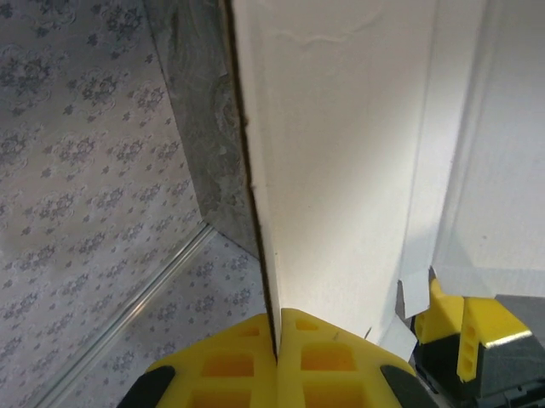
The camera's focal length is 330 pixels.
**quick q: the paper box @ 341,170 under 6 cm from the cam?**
No

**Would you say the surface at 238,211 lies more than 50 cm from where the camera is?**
Yes

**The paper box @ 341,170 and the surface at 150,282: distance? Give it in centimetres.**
Roughly 74.7 cm

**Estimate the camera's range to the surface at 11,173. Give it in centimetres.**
Roughly 38.1 cm

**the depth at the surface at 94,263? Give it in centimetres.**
Roughly 58.5 cm

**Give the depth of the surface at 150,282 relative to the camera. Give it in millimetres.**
Roughly 775 mm

